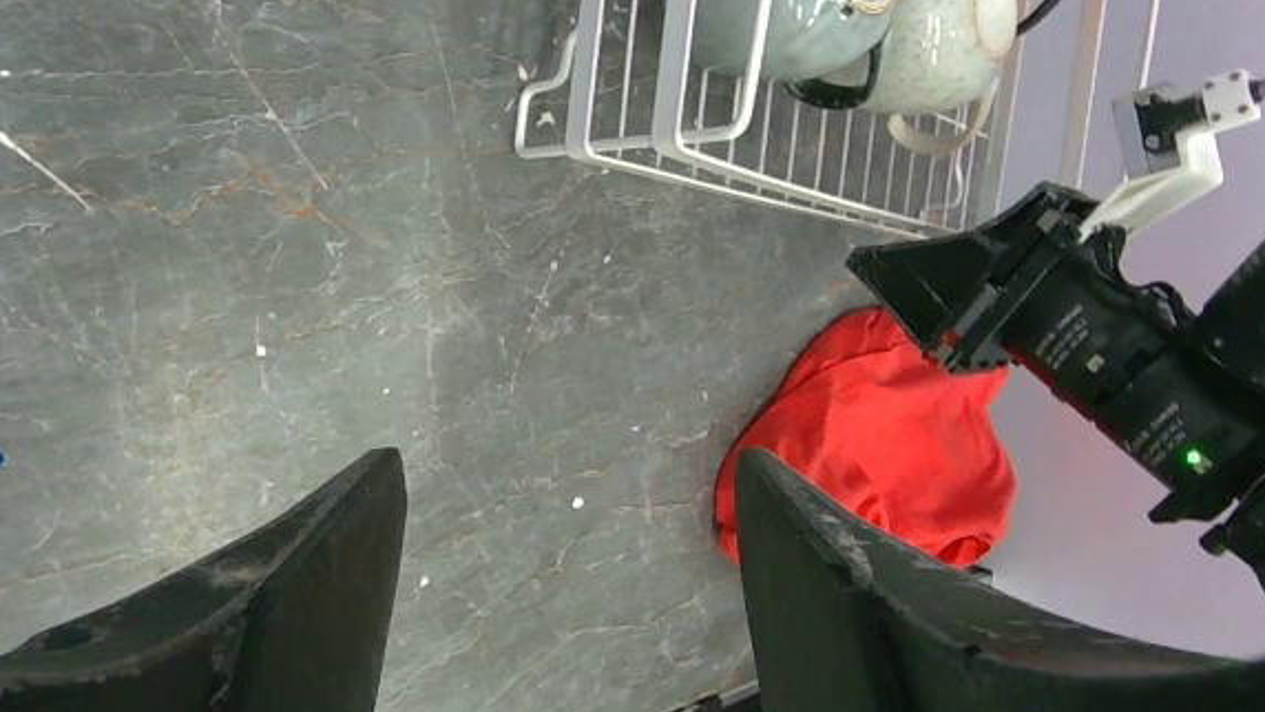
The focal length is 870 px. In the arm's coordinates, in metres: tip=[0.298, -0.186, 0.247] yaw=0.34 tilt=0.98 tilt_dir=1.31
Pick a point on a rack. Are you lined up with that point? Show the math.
Rack: at (626, 107)
Spot straight below the gripper: (173, 348)
Error right in the picture: about 0.234 m
Error up in the picture: about 0.110 m
Picture right, in the arm's axes = (cos(yaw), sin(yaw)) = (cos(0.34), sin(0.34)) = (0.943, 0.333)
Picture up, in the arm's axes = (-sin(yaw), cos(yaw)) = (-0.333, 0.943)
Move = error right * picture right + error up * picture up = 0.234 * (0.943, 0.333) + 0.110 * (-0.333, 0.943) = (0.184, 0.182) m
Target = tip + move = (0.298, -0.186) + (0.184, 0.182) = (0.482, -0.004) m
Distance to move = sqrt(0.184^2 + 0.182^2) = 0.259 m
Lined up (within 0.02 m)? 0.259 >= 0.02, so no
